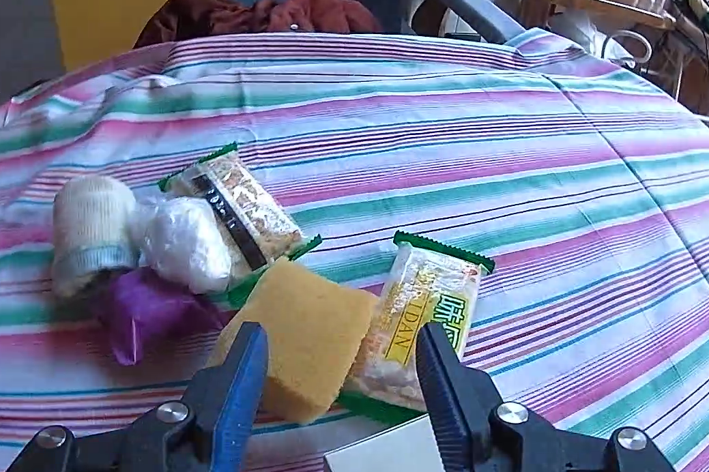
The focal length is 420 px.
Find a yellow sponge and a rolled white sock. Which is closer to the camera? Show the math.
Yellow sponge: pixel (313, 348), depth ≈ 17.5 cm
Rolled white sock: pixel (88, 239), depth ≈ 20.2 cm
Compare the depths: 17.5 < 20.2
Closer: yellow sponge
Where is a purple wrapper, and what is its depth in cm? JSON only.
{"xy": [146, 314], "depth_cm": 18.0}
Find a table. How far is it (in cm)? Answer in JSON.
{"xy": [589, 181], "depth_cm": 31.2}
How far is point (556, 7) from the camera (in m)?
0.806
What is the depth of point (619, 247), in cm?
26.4
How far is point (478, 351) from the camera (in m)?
0.213
